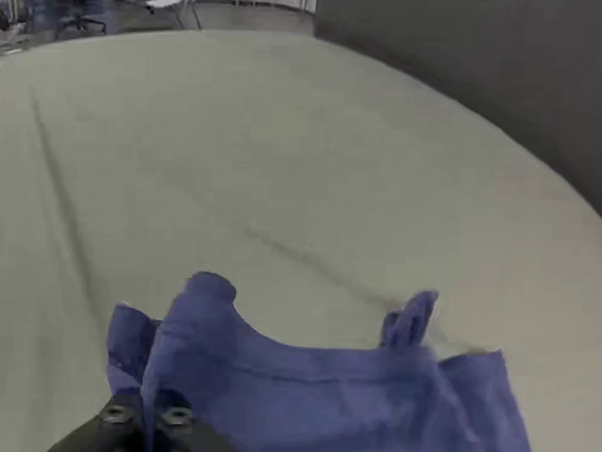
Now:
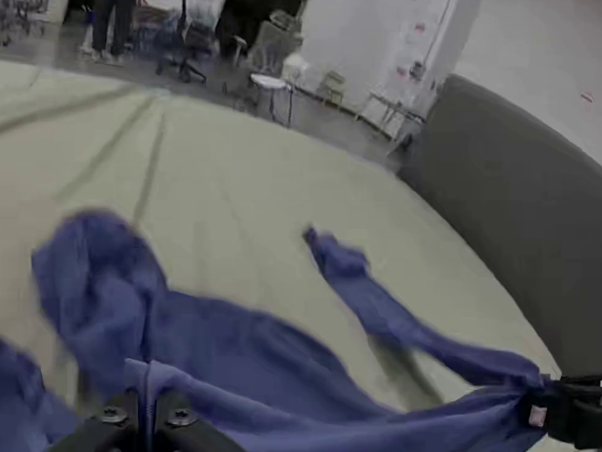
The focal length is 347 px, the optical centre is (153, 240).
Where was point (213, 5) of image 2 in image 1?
out of view
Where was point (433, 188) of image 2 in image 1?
[357, 34]
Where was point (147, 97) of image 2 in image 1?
out of view
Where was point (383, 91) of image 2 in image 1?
out of view
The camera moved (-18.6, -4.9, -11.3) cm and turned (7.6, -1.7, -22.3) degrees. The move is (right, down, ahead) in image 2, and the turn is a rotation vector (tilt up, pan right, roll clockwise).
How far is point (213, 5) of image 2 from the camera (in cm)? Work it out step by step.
Match in image 1: out of view, so can't triangulate
Depth ≈ 537.2 cm
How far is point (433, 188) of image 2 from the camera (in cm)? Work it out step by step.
Match in image 1: (357, 34)
Lens distortion: too large to triangulate
Depth ≈ 101.6 cm
